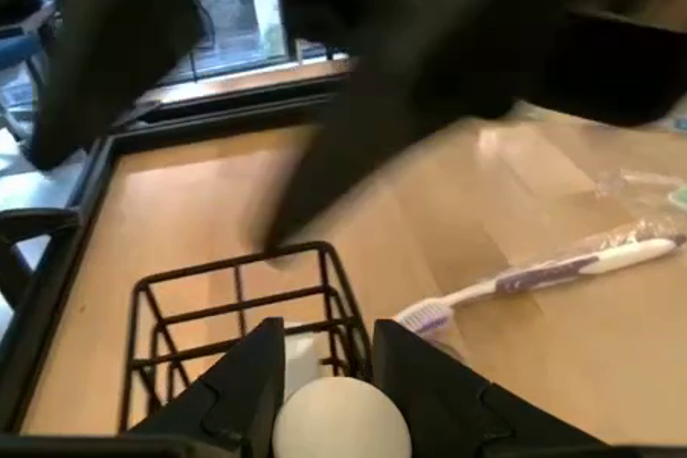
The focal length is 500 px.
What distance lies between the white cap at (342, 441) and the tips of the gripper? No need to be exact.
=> around 3cm
